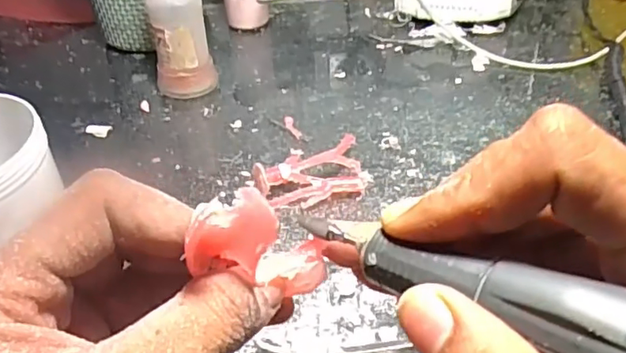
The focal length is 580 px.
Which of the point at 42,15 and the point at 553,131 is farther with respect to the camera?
the point at 42,15

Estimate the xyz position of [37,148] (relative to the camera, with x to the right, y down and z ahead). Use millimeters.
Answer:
(-137, -14, 287)

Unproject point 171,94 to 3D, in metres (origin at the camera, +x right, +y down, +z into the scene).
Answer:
(-0.102, -0.059, 0.419)

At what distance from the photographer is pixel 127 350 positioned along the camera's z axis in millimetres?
135

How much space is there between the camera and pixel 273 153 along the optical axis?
14.34 inches

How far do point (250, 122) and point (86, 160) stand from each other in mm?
107

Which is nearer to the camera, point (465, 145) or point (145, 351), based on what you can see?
point (145, 351)

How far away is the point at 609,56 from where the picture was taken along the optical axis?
42.7 cm

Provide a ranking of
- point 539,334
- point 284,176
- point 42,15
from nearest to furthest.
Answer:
1. point 539,334
2. point 284,176
3. point 42,15

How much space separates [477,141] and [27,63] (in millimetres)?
355

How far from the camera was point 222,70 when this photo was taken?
0.450 metres

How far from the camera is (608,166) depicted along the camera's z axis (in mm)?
119

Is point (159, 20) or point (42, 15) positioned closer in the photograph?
point (159, 20)

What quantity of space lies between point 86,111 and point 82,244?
0.280m

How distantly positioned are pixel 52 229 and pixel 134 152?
0.739 feet

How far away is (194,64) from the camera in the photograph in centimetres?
40.7

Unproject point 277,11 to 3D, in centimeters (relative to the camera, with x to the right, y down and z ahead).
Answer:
(-3.3, -15.1, 53.2)

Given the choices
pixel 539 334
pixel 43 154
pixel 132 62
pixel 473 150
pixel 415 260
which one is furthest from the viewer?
pixel 132 62

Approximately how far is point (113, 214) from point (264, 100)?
0.267 metres

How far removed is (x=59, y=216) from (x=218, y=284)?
45mm

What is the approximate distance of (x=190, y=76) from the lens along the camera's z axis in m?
0.411

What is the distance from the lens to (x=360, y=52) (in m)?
0.466

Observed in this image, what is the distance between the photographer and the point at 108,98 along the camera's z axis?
0.427 metres
